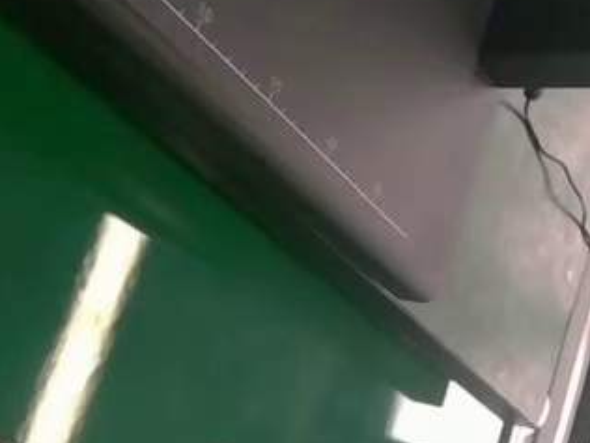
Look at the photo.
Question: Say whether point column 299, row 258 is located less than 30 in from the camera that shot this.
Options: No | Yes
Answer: Yes

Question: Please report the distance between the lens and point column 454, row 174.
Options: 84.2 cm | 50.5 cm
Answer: 50.5 cm

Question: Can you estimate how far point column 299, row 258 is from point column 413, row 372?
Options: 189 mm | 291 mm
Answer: 189 mm

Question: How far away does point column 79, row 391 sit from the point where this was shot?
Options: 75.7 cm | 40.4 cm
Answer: 40.4 cm

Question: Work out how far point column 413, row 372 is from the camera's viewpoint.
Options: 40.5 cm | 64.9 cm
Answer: 64.9 cm

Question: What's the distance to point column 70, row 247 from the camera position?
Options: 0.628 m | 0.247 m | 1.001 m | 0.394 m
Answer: 0.394 m

